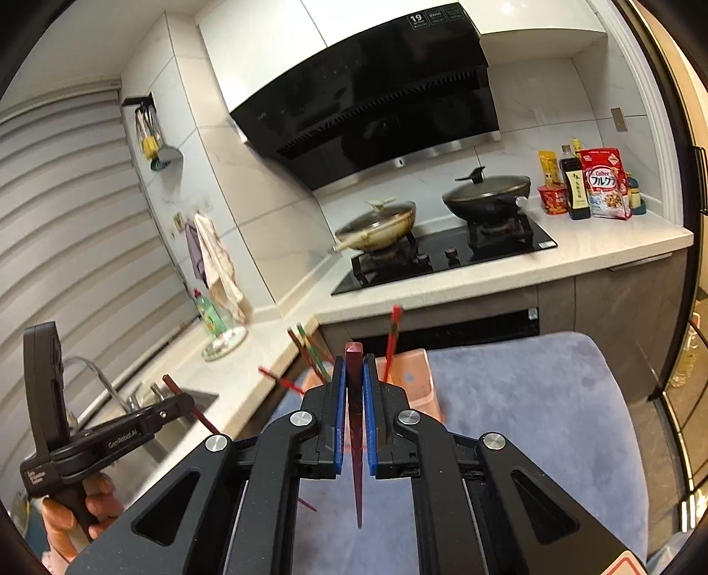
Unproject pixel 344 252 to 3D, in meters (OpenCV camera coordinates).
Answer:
(-0.058, -0.234, 1.423)

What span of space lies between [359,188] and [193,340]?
102.4 centimetres

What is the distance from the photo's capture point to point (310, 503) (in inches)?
13.47

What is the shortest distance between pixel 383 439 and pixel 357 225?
920 millimetres

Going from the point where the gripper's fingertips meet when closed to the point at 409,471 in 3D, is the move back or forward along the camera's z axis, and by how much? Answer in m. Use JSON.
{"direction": "back", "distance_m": 0.066}

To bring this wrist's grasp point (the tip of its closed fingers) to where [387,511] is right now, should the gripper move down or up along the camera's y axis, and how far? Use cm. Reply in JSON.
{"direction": "down", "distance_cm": 26.4}

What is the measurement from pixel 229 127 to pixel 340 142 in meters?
0.454

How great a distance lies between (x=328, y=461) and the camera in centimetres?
6.2

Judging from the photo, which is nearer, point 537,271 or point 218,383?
point 537,271

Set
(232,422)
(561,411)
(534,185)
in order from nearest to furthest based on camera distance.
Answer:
(561,411)
(232,422)
(534,185)

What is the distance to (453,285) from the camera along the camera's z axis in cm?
68.7

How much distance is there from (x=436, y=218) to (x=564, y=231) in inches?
23.58

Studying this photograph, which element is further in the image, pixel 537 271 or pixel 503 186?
pixel 503 186

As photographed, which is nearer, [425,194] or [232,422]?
[232,422]

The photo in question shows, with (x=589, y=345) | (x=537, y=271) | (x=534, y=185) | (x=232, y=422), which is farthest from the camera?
(x=534, y=185)

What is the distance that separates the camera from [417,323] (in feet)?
2.583

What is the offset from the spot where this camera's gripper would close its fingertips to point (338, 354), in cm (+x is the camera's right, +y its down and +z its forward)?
(-6.2, 16.7, 82.9)

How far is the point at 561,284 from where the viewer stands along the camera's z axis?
58.3 centimetres

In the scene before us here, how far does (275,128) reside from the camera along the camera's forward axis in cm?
84.3

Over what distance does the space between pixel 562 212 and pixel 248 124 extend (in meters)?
1.247

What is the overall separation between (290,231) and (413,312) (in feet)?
2.047

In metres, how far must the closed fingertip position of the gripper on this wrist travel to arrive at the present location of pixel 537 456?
0.345

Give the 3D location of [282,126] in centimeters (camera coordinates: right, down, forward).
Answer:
(-26.9, -62.6, 84.1)

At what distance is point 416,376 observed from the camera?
0.383 metres

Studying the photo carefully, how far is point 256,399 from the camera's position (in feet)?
1.985

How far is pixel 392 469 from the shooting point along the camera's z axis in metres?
0.063

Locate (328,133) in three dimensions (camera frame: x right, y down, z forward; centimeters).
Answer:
(-10.4, -64.2, 93.4)
